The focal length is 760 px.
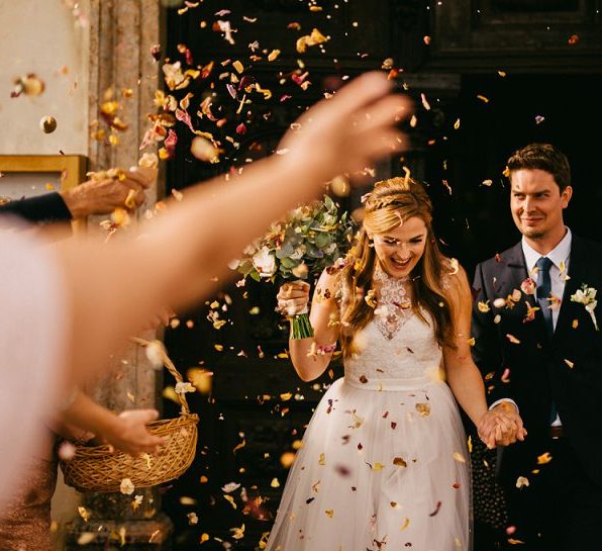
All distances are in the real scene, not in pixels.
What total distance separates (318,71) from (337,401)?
5.87 ft

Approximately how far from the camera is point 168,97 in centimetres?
400

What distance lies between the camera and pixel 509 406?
329 centimetres

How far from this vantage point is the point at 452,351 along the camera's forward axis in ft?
11.3

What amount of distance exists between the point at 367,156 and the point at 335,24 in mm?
3588

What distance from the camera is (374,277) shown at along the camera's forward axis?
3.52 meters

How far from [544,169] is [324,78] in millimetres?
1308

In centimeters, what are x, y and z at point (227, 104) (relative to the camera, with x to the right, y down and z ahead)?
(-40, -94, 418)

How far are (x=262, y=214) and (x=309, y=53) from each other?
3.67 metres

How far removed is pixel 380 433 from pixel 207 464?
1.22 meters

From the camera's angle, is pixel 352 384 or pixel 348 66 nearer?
pixel 352 384

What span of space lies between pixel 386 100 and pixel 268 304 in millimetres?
3449

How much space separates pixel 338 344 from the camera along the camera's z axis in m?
3.57

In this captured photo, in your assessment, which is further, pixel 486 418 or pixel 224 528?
pixel 224 528

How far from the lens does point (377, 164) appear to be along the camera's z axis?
4.12m

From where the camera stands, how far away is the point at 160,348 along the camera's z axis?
3118mm

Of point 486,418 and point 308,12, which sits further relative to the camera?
point 308,12

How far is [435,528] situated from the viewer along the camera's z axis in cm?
306

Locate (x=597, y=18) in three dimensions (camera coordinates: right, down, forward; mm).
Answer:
(1546, -1338, 3967)

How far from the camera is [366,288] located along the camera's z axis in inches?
137

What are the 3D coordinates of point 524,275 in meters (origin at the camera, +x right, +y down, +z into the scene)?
(1.04, 0.00, 3.53)
